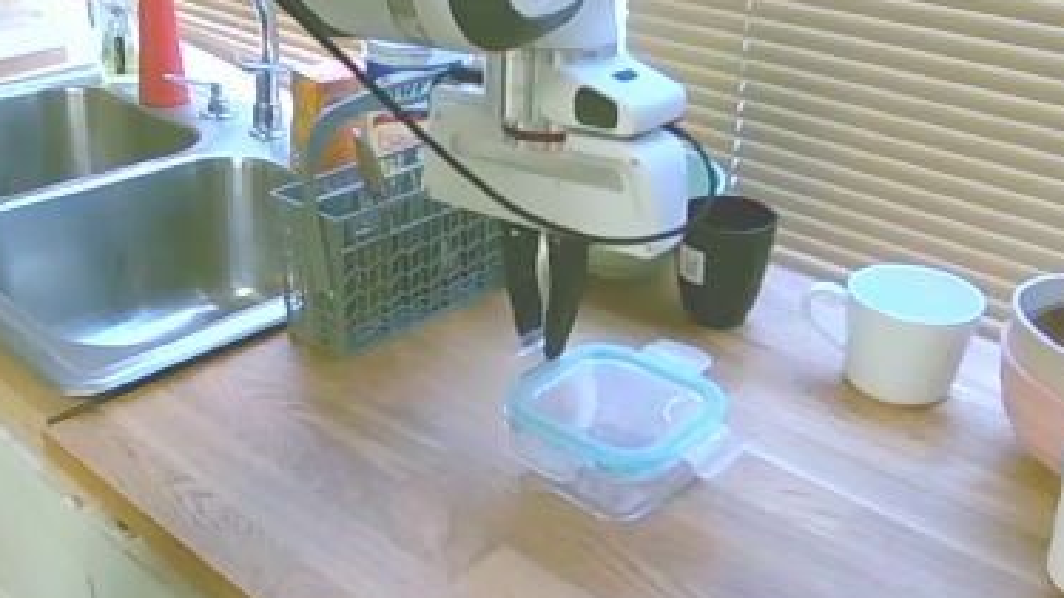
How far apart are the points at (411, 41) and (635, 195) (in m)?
0.166
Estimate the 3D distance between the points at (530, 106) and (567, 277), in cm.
12.9
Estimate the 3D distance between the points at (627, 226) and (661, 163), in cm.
4.7
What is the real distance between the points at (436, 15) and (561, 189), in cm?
16.7
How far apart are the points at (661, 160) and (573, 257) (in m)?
0.110
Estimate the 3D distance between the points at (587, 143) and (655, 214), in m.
0.061
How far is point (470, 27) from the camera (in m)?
0.592
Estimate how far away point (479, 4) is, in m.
0.583
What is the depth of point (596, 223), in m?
0.713
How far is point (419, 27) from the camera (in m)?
0.612
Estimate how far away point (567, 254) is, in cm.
74.9
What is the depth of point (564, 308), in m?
0.779
